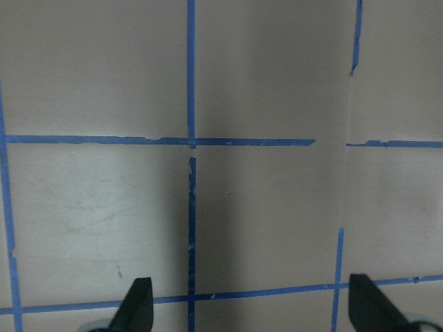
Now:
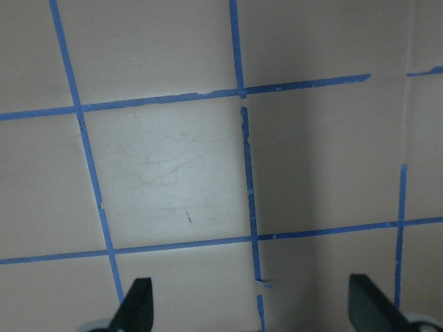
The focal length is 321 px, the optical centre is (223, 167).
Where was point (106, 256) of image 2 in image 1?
[11, 316]
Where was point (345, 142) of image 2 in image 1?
[289, 201]
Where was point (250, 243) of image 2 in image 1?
[186, 303]
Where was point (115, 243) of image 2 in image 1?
[25, 299]
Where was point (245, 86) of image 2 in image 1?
[196, 136]
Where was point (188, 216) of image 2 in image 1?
[119, 270]
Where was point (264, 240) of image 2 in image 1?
[202, 300]
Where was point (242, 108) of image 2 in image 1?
[191, 158]
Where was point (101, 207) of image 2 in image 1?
[12, 256]
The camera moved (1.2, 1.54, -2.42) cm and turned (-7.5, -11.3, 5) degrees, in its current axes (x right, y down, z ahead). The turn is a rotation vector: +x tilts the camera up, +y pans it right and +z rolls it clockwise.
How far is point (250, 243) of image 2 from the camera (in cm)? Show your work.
Same point in image 1: (186, 303)
Lens distortion: small
With the camera's turn undone = (186, 303) rotated by (7.5, 11.3, -5) degrees = (259, 256)
Disparity in y = 256 − 243 = 13 px
Pixels from centre = 256 − 167 = 89 px
Depth = (focal length × move down − pixels from centre × move ahead) / disparity = (321 × 1.54 − 89 × (-2.42)) / 13 = (494.34 − (-215.38)) / 13 = 709.72 / 13 = 54.6 cm
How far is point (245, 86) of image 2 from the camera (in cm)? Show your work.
Same point in image 1: (196, 136)
Lens distortion: small
With the camera's turn undone = (196, 136) rotated by (7.5, 11.3, -5) degrees = (255, 92)
Disparity in x = 255 − 245 = 10 px
Pixels from centre = 255 − 223 = 32 px
Depth = (focal length × move right − pixels from centre × move ahead) / disparity = (321 × 1.2 − 32 × (-2.42)) / 10 = (385.2 − (-77.44)) / 10 = 462.64 / 10 = 46.3 cm
